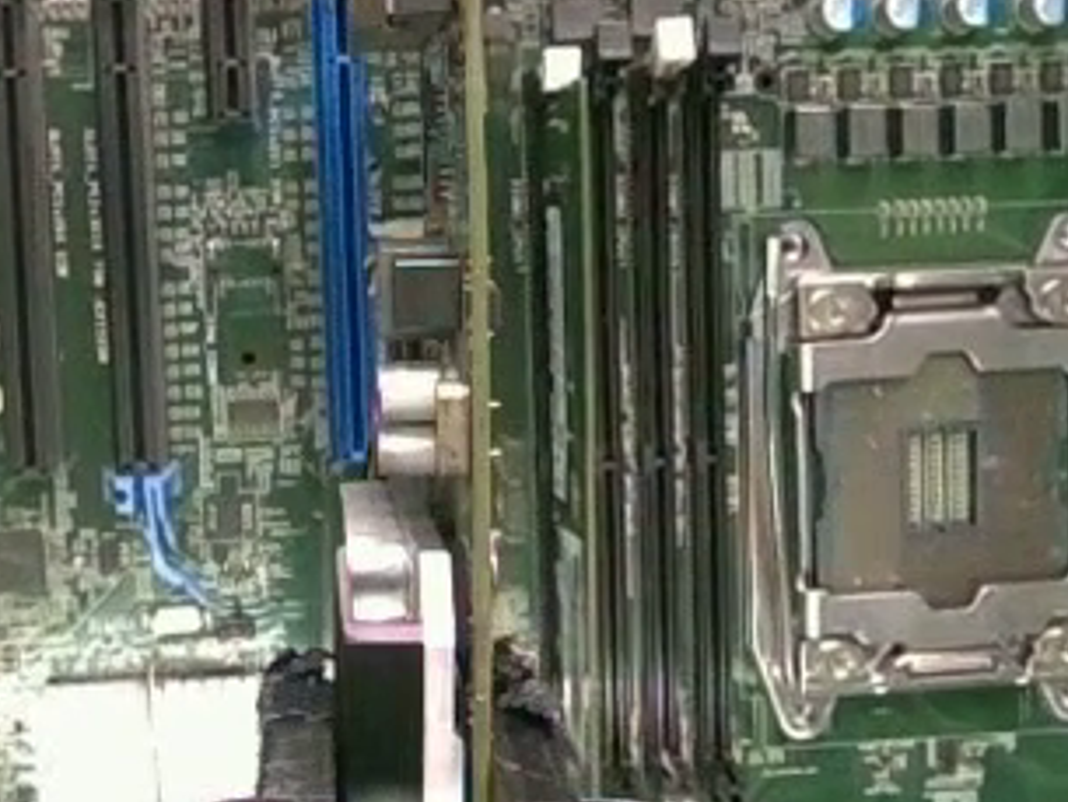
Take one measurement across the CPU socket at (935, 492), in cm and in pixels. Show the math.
True size: about 8.3 cm
Edges: (925, 272), (944, 688)
Apparent size = sqrt((944 - 925)^2 + (688 - 272)^2) = 416 px
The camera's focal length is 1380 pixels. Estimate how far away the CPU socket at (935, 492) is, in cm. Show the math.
Depth = focal length * true size / apparent size = 1380 * 8.3 / 416 = 27.5 cm
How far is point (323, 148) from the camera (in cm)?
25.9
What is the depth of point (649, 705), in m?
0.27
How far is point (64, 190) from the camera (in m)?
0.26
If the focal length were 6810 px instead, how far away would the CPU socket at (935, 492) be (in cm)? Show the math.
Depth = focal length * true size / apparent size = 6810 * 8.3 / 416 = 135.9 cm
